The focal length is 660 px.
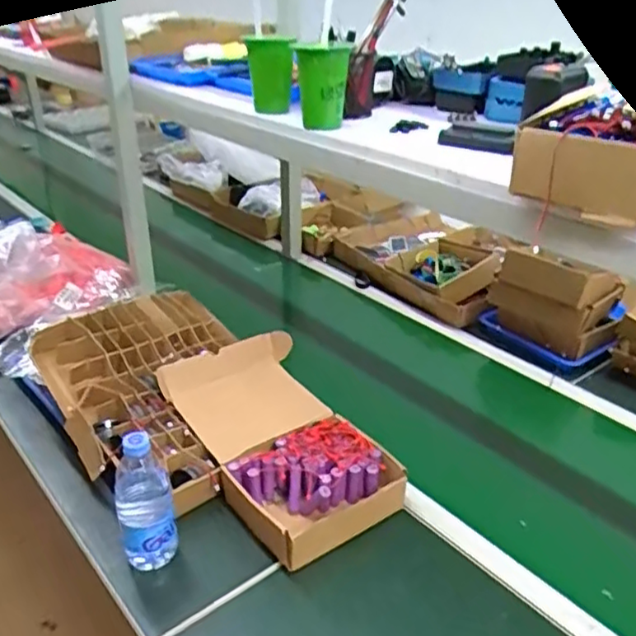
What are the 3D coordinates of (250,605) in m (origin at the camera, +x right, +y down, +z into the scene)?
(-0.088, 0.372, 0.846)

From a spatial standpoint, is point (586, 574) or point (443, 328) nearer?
point (586, 574)

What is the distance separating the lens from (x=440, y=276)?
1667mm

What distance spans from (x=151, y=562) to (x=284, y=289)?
1.338 meters

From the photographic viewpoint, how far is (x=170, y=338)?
1.210 m

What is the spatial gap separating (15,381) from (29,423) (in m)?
0.119

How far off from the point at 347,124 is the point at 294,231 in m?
0.951

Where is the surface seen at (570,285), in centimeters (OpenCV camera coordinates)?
(50.6, -6.5, 131.2)

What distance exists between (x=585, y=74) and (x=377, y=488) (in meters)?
0.666

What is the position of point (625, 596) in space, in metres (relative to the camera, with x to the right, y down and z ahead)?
(0.568, 0.515, 1.209)

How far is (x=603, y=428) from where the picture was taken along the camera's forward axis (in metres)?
1.368

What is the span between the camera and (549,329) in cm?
138.6

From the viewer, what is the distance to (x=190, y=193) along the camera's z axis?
8.527 feet

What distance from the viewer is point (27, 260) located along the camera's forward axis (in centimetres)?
137.2

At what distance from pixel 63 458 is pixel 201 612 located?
1.192 feet

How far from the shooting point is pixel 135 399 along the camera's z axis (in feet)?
3.526

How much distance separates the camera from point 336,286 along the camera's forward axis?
1734 millimetres

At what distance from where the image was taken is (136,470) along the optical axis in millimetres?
854

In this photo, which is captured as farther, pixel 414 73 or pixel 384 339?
pixel 384 339

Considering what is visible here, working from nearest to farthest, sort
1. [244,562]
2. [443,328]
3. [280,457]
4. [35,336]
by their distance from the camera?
[244,562] → [280,457] → [35,336] → [443,328]

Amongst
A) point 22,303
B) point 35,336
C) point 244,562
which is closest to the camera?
point 244,562

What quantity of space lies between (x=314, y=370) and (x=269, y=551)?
95.9 cm

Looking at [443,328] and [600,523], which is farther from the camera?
[443,328]
